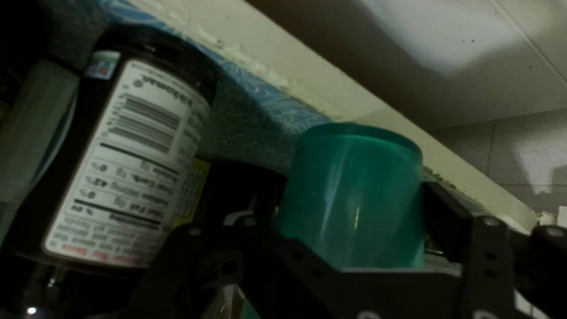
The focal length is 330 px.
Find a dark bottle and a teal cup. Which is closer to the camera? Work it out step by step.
Dark bottle: pixel (128, 150), depth ≈ 9.8 cm
Teal cup: pixel (354, 190), depth ≈ 13.9 cm
Comparison: 9.8 < 13.9
Closer to the camera: dark bottle
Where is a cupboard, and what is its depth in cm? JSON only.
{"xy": [306, 62], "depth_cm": 13.3}
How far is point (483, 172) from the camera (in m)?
0.350
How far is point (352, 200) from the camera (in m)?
0.139
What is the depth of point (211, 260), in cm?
11.2
